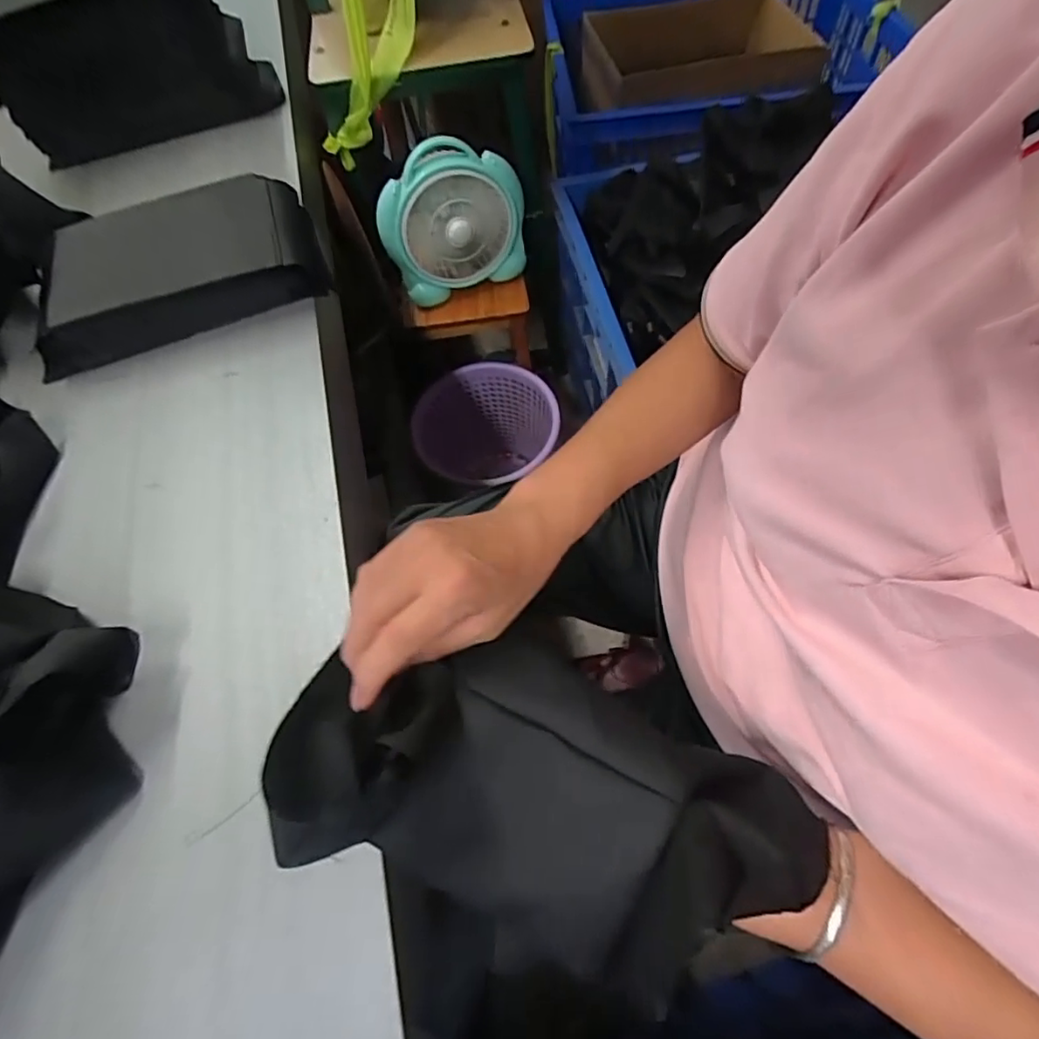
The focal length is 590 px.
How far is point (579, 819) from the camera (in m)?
0.274
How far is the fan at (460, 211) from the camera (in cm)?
97.5
